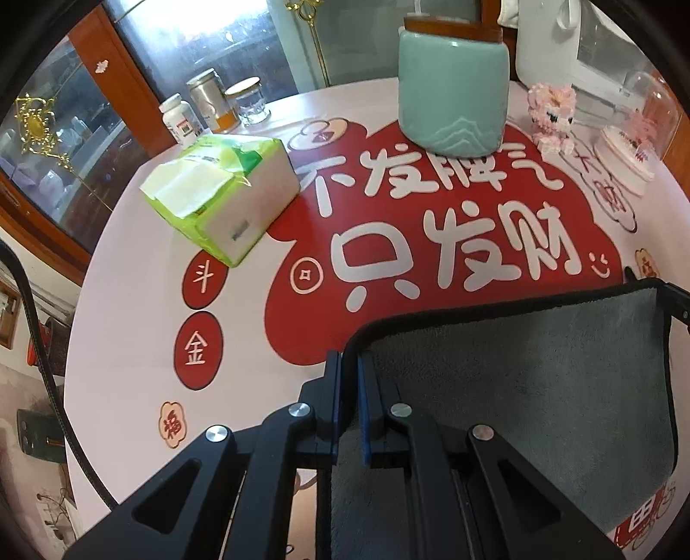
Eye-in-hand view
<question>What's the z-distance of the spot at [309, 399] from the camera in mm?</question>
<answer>Estimated at 87 millimetres.</answer>
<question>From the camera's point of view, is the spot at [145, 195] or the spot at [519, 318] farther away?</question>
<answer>Looks like the spot at [145, 195].</answer>
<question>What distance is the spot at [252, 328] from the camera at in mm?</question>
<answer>186 millimetres or so.</answer>
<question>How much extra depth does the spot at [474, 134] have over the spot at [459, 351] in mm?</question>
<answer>My estimate is 54 millimetres.</answer>
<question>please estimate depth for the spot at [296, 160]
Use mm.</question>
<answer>261 millimetres from the camera.</answer>
